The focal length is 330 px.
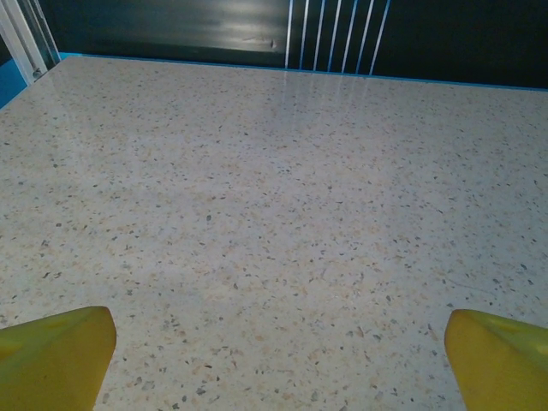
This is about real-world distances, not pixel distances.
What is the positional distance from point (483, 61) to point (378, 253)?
0.35 m

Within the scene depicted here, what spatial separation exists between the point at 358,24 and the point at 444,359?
36.9 cm

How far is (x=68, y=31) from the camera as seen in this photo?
0.42 m

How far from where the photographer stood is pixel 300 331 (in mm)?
179

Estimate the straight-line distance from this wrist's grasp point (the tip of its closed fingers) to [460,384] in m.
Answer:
0.05

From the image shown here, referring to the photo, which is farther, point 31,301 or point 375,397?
point 31,301

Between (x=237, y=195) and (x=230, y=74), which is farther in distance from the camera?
(x=230, y=74)

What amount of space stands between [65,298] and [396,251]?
20.2cm

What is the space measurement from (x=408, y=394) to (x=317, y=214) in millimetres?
122

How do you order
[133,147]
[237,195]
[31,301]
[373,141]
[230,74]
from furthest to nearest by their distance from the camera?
1. [230,74]
2. [373,141]
3. [133,147]
4. [237,195]
5. [31,301]

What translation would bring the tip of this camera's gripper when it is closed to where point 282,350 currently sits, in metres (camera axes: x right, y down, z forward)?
(0.003, 0.041, 0.078)

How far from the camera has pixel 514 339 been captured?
0.07 metres

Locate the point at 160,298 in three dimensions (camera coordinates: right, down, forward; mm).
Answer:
(-64, 53, 188)

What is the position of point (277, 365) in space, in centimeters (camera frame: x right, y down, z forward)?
(0.2, 8.0, 16.6)

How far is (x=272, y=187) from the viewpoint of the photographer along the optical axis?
0.26 m

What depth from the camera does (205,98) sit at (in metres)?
0.35

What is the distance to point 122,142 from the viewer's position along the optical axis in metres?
0.29

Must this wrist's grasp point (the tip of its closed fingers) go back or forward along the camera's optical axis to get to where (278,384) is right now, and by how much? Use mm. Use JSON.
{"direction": "forward", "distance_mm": 67}

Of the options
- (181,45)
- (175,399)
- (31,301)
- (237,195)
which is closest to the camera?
(175,399)

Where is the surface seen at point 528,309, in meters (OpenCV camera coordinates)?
(0.150, 0.062, 0.195)

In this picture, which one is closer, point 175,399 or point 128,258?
point 175,399

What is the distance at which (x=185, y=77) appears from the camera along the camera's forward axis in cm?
38.1

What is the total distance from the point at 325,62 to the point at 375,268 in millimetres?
313

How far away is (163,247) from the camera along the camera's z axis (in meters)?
0.21

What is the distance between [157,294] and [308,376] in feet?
0.31

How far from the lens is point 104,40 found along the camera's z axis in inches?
16.67

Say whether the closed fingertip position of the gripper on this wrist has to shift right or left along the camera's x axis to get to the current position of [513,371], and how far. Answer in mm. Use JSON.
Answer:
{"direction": "right", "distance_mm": 48}
